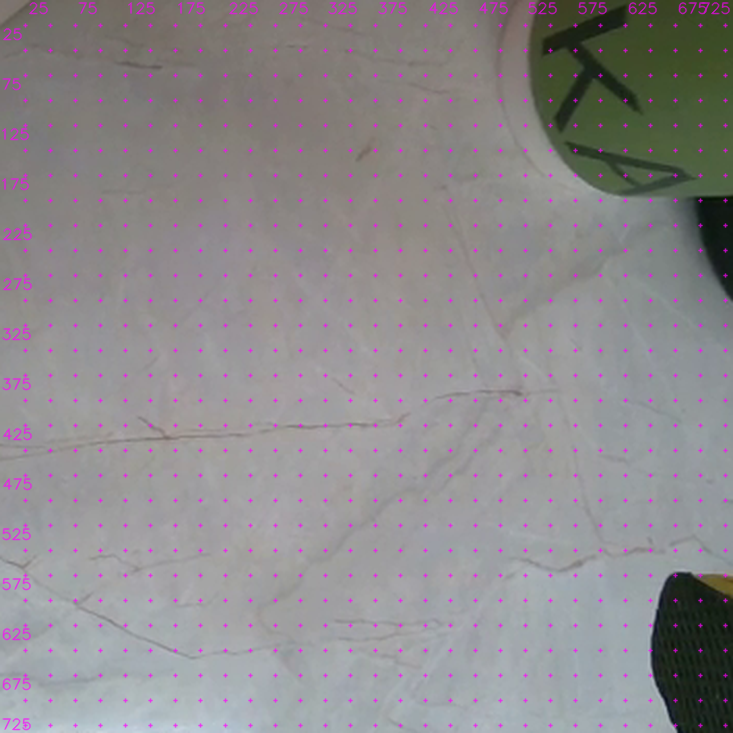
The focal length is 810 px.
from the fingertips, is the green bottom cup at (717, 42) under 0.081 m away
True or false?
False
